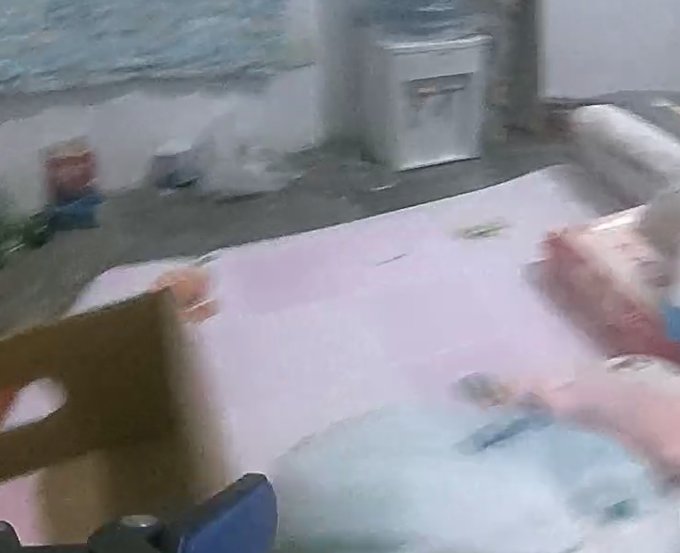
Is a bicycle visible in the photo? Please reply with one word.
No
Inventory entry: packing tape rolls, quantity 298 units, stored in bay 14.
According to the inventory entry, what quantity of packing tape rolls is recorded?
298 units
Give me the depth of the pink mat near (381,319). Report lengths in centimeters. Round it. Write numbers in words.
Fifty-eight centimetres
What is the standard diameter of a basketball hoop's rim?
18 inches (about 46 cm)
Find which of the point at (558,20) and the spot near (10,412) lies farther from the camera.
The point at (558,20)
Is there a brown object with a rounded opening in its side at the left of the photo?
Yes, there is.
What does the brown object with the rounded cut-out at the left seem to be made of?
Cardboard or wood
